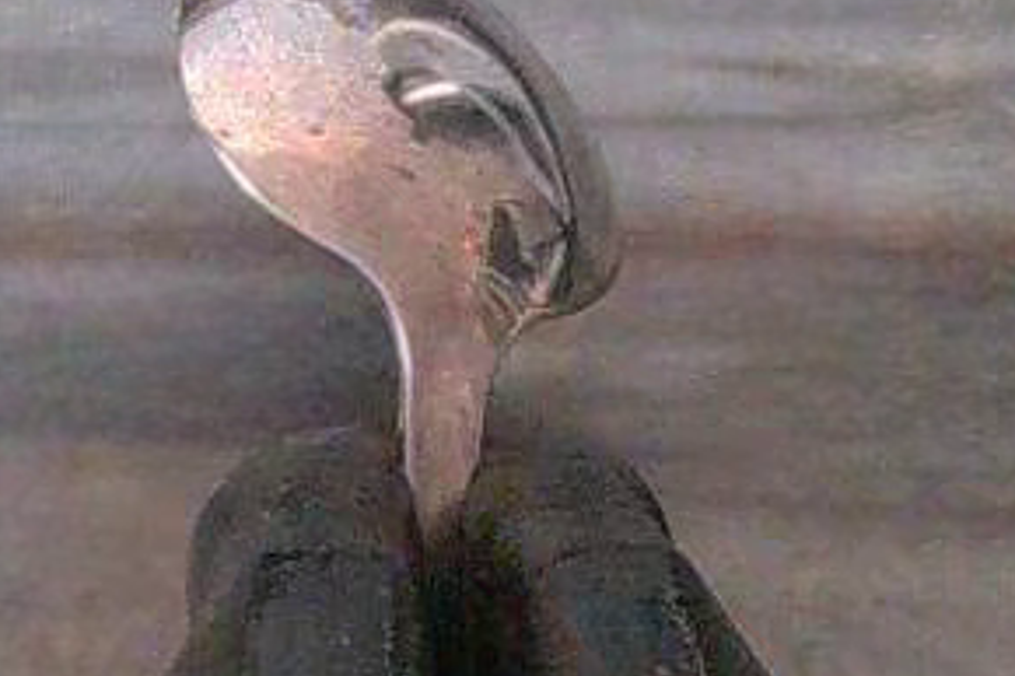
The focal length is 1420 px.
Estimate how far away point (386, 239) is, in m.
0.12
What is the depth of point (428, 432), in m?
0.11
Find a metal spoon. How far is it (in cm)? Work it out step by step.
Location: (393, 127)
Endpoints: (310, 237), (561, 89)
Size in pixels = √((561 − 310)² + (237 − 89)²) = 291 px
True size ≈ 2.6 cm
Distance = focal length × true size ÷ size in pixels = 1420 × 2.6 ÷ 291 = 12.7 cm
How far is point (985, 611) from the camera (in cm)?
10.3
